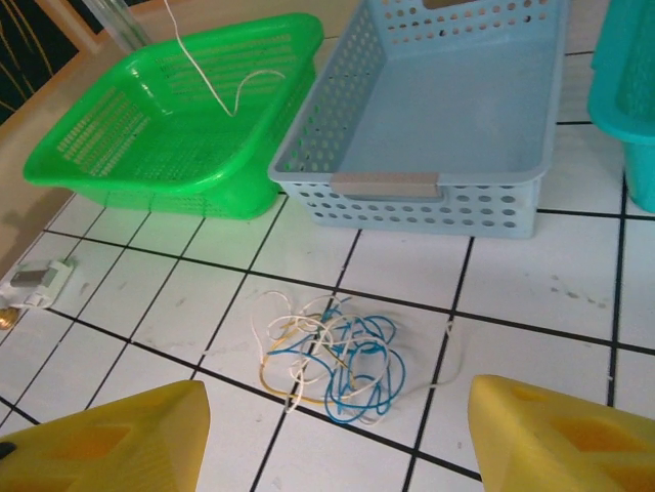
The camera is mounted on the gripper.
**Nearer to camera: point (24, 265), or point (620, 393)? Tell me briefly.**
Point (620, 393) is in front.

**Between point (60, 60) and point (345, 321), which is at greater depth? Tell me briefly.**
Probably point (60, 60).

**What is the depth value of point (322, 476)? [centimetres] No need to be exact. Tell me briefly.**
Somewhere near 27cm.

